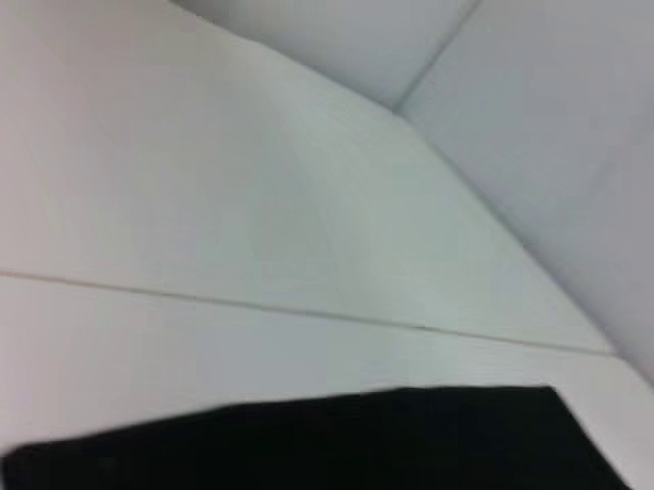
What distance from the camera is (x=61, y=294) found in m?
0.323

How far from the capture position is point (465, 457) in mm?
421

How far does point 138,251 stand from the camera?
1.270 feet

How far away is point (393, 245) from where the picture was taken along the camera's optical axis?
658 millimetres

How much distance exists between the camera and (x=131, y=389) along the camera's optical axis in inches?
11.96

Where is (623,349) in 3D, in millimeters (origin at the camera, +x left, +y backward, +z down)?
(-432, -895, 144)

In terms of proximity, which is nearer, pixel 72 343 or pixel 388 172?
pixel 72 343

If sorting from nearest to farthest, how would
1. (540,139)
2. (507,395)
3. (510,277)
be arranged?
(507,395) < (510,277) < (540,139)

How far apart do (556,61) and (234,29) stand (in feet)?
1.682

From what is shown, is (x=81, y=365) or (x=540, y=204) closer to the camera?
(x=81, y=365)

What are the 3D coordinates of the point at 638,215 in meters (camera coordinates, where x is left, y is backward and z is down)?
(-0.456, -0.902, -0.047)

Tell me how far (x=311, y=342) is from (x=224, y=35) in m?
0.579

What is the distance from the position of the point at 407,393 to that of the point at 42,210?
10.62 inches

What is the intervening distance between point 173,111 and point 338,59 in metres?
0.552

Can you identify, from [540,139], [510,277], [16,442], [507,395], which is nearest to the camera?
[16,442]

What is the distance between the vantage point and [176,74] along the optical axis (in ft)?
2.115

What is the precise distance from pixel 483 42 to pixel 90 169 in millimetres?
868

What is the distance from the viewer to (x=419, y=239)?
2.378 feet

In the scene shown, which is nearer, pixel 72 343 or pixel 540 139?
pixel 72 343

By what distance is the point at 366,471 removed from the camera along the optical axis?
35.1cm

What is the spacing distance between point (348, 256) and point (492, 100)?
2.083 feet

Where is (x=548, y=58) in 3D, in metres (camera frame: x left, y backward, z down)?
(-0.370, -1.019, -0.309)

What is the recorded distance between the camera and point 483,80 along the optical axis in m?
1.093
